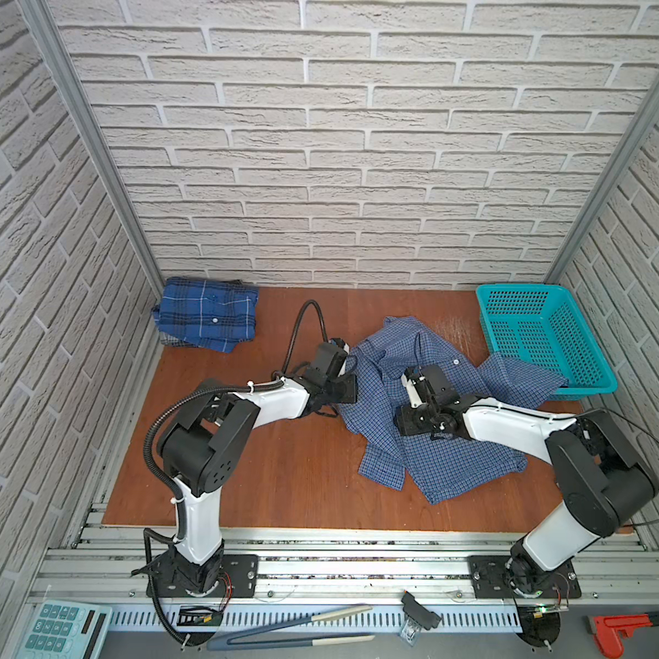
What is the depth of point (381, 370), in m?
0.974
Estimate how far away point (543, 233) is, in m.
1.131
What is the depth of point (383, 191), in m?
1.024
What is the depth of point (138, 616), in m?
0.712
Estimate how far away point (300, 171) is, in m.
0.983
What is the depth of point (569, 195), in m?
1.043
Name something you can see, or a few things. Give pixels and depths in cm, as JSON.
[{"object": "small black clip tool", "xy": [429, 619], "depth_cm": 69.7}, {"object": "folded dark blue plaid shirt", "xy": [186, 312], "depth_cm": 105.3}, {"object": "teal button calculator", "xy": [56, 630], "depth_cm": 67.7}, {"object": "long blue-handled tongs", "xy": [224, 643], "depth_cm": 67.7}, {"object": "black round foot disc", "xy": [539, 627], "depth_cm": 71.8}, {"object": "red pipe wrench", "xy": [608, 629], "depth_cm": 69.4}]
